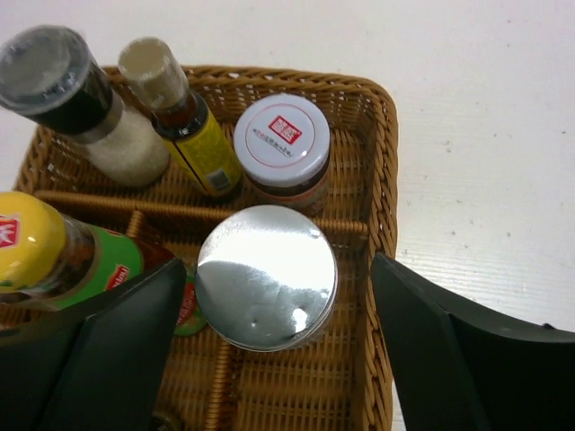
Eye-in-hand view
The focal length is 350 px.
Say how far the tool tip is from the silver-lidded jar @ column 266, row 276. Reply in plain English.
The distance from the fingertips to the silver-lidded jar @ column 266, row 276 is 1.2 cm.
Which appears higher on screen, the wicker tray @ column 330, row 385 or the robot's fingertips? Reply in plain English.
The robot's fingertips are higher in the 2D image.
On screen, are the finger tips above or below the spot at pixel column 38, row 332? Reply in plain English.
The finger tips appear above the spot at pixel column 38, row 332 in the photo.
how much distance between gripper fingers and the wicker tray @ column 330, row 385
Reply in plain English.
The gap from the gripper tips to the wicker tray is around 15.5 cm.
